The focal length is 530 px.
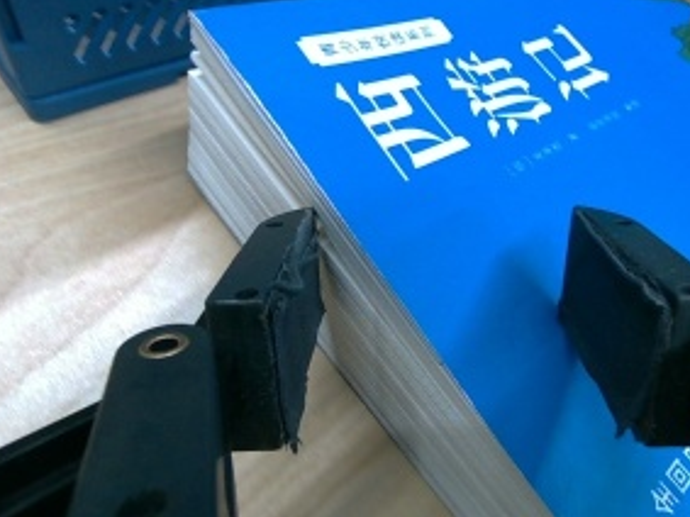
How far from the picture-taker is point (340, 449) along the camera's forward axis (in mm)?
115

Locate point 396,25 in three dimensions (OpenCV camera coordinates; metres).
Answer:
(0.013, -0.058, 0.132)

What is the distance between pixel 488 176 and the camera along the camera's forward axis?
11.0 centimetres

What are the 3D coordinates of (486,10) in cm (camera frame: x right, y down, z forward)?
(4.0, -7.0, 14.6)

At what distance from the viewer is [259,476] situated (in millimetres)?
110

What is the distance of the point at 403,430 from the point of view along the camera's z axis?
0.369ft

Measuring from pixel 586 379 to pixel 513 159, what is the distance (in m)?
0.05

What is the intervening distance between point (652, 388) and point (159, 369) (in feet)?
0.22

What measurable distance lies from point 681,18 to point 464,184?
0.446ft

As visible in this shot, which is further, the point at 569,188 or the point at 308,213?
the point at 569,188

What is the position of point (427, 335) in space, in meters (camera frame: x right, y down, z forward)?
(0.015, 0.014, 0.097)

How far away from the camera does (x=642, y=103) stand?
14.6 centimetres

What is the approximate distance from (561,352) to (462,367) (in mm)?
19

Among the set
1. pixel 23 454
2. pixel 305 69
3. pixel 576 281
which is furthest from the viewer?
pixel 305 69

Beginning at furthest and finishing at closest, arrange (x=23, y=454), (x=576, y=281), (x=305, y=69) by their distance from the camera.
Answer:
(x=305, y=69), (x=576, y=281), (x=23, y=454)

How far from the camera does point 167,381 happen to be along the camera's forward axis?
0.215 ft

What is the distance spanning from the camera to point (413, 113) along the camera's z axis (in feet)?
0.39

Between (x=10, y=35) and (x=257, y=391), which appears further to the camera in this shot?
(x=10, y=35)

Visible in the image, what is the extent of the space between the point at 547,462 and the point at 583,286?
0.100 ft

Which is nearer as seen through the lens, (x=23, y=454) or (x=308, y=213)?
(x=23, y=454)

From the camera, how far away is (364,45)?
125mm

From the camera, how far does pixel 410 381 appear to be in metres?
0.10
